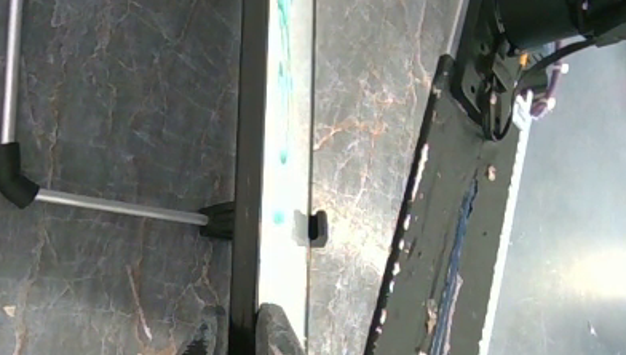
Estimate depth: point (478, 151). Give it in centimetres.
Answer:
~53.6 centimetres
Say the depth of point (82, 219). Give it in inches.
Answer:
~11.0 inches
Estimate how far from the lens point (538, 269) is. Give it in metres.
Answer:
~0.595 metres
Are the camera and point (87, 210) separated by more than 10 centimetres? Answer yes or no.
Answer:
Yes
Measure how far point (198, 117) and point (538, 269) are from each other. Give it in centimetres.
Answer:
~37.2 centimetres
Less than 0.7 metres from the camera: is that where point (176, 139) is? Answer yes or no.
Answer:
Yes
